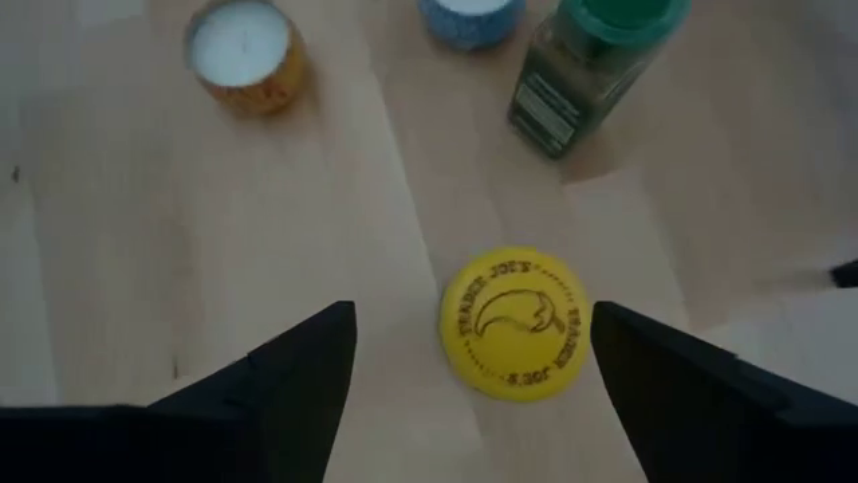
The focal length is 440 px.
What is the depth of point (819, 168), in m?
0.27
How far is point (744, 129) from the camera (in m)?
0.27
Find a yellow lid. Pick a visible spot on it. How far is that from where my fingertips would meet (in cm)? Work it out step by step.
Where the fingertips would meet: pixel (475, 317), depth ~ 10.9 cm
Yellow lid: pixel (516, 322), depth ~ 14.5 cm
Forward = object depth - fingertip depth = 14.5 - 10.9 = 3.6 cm
Right of the fingertips ~ 1.7 cm
Down from the fingertips ~ 0.8 cm
Total distance = sqrt(forward**2 + right**2 + down**2) = sqrt(3.6**2 + 1.7**2 + 0.8**2) = 4.1 cm
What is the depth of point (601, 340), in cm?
10.0
